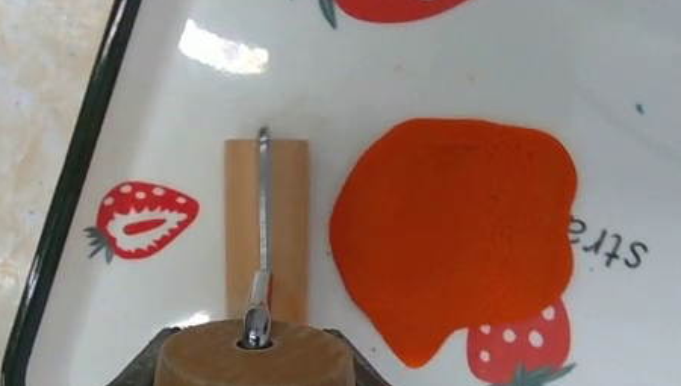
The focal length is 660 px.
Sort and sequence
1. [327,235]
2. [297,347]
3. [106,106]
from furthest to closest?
[327,235] → [106,106] → [297,347]

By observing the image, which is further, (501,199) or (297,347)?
(501,199)

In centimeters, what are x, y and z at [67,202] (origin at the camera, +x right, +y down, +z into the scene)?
(-10.5, 0.3, 24.2)

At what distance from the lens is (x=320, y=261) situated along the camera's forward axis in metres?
0.263

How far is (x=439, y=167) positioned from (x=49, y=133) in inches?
5.98

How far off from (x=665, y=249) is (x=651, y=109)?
0.059m

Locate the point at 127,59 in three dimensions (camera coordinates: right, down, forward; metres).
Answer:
(-0.079, -0.049, 0.241)

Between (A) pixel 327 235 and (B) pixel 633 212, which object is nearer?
(A) pixel 327 235

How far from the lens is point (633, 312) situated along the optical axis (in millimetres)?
291

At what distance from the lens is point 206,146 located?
25.0cm

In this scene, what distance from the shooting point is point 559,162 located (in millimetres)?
275

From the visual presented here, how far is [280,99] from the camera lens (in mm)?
253

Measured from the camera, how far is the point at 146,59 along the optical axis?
242 millimetres

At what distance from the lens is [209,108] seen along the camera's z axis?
0.815 ft

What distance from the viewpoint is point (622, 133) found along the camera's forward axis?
279 millimetres

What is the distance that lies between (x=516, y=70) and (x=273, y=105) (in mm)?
96

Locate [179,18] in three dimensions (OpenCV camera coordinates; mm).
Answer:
(-60, -64, 242)

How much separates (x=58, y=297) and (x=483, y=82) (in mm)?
187

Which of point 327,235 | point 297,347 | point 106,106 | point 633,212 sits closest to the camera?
point 297,347

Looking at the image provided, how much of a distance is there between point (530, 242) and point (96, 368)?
186mm

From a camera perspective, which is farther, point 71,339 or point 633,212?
point 633,212

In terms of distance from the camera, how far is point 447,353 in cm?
27.9

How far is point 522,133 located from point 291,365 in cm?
19.4
